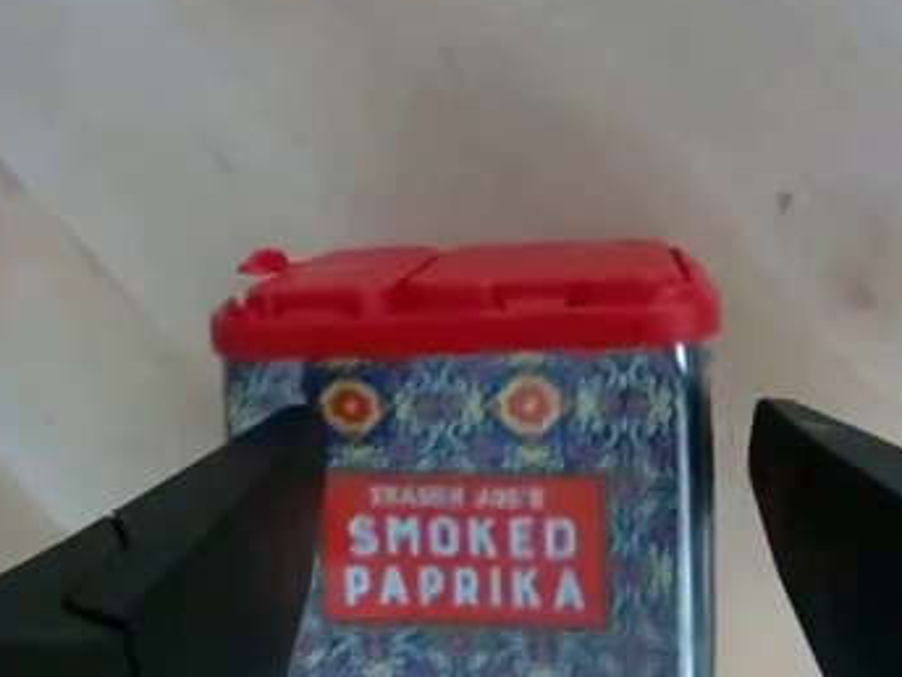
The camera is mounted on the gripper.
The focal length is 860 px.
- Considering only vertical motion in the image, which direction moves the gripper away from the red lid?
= down
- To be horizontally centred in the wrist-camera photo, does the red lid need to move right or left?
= left
